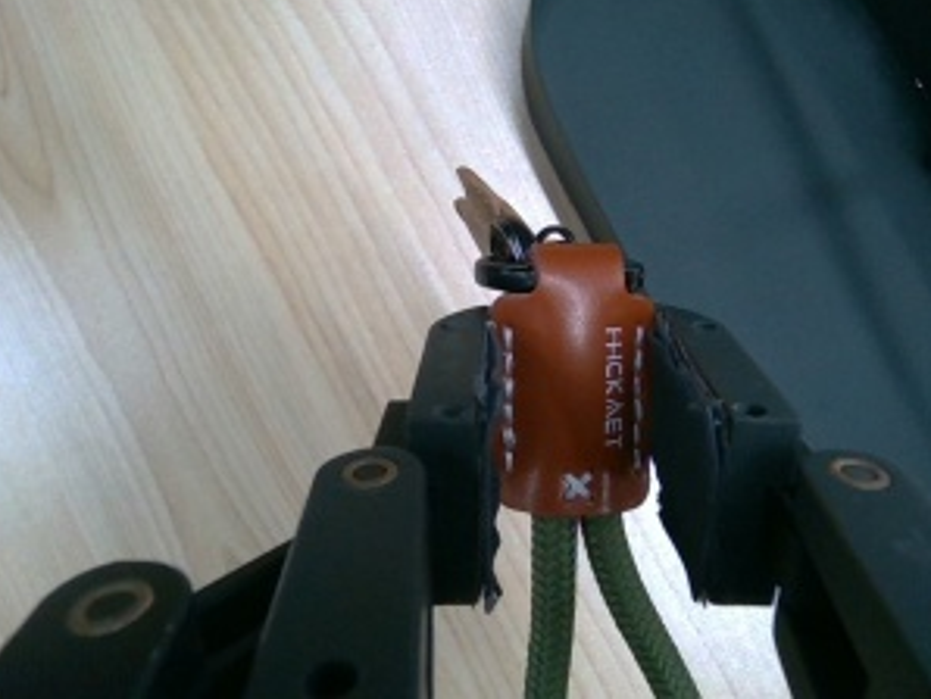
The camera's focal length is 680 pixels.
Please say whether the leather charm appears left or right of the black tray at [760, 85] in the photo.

left

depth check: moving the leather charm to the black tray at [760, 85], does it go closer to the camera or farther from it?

farther

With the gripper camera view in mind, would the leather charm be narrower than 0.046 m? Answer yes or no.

yes

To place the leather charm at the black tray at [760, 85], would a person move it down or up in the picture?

up

